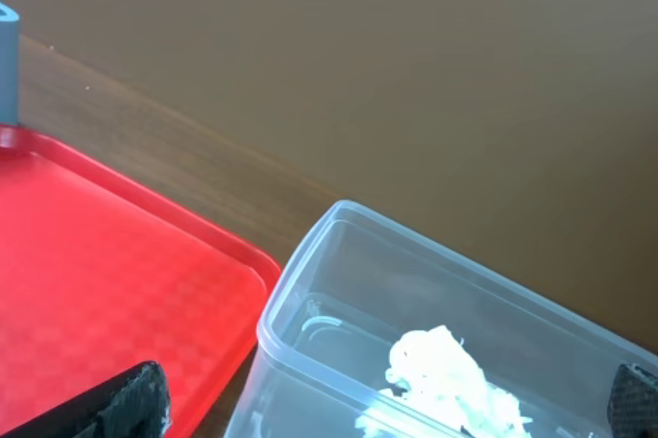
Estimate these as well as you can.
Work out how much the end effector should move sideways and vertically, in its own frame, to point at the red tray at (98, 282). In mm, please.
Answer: Shift 200 millimeters left and 100 millimeters down.
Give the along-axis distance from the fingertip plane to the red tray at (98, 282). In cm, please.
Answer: 19.3 centimeters in the pointing direction.
